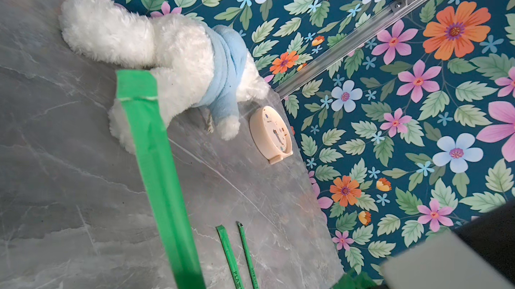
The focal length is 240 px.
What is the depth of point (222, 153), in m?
0.45
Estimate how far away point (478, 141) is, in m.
0.56
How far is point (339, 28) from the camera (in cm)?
64.3
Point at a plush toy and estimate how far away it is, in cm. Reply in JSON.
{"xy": [198, 60], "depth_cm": 31.2}
